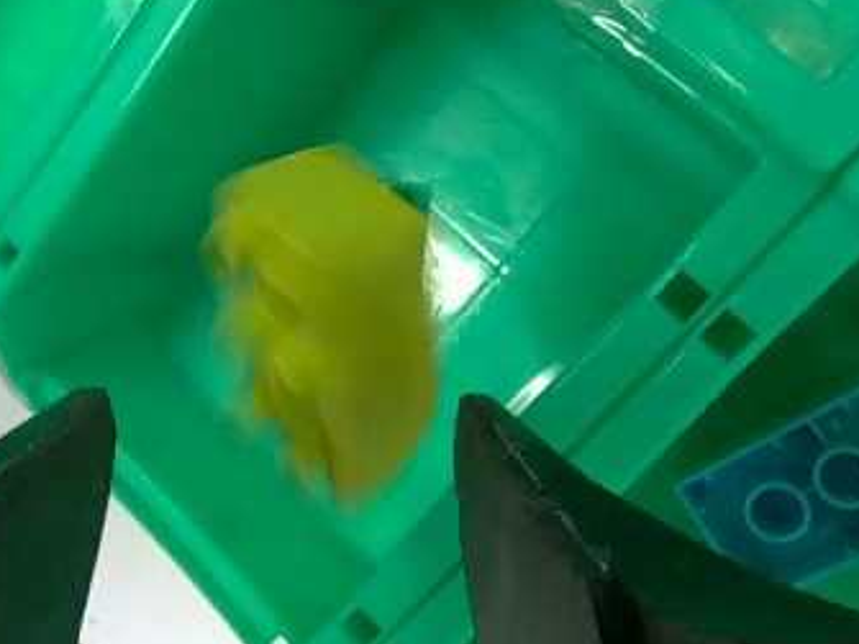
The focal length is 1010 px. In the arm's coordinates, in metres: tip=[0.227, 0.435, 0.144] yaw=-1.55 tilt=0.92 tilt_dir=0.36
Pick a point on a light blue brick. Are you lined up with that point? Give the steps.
Light blue brick: at (857, 463)
Spot straight below the gripper: (485, 349)
Offset right in the picture ≈ 0.085 m
Offset up in the picture ≈ -0.020 m
Picture right, in the arm's axes = (cos(yaw), sin(yaw)) = (cos(-1.55), sin(-1.55)) = (0.021, -1.000)
Picture up, in the arm's axes = (-sin(yaw), cos(yaw)) = (1.000, 0.021)
Move = offset right × picture right + offset up × picture up = 0.085 × (0.021, -1.000) + (-0.020) × (1.000, 0.021) = (-0.018, -0.085) m
Goal = tip + move = (0.227, 0.435) + (-0.018, -0.085) = (0.209, 0.350) m
Length of the move = √((-0.018)² + (-0.085)²) = 0.087 m
Lined up (within 0.02 m)? 0.087 ≥ 0.02, so no
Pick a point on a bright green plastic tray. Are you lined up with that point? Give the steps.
Bright green plastic tray: at (116, 11)
Spot straight below the gripper: (485, 349)
Offset right in the picture ≈ -0.057 m
Offset up in the picture ≈ 0.075 m
Picture right, in the arm's axes = (cos(yaw), sin(yaw)) = (cos(-1.55), sin(-1.55)) = (0.021, -1.000)
Picture up, in the arm's axes = (-sin(yaw), cos(yaw)) = (1.000, 0.021)
Move = offset right × picture right + offset up × picture up = -0.057 × (0.021, -1.000) + 0.075 × (1.000, 0.021) = (0.074, 0.059) m
Goal = tip + move = (0.227, 0.435) + (0.074, 0.059) = (0.301, 0.494) m
Length of the move = √(0.074² + 0.059²) = 0.095 m
Lined up (within 0.02 m)? 0.095 ≥ 0.02, so no
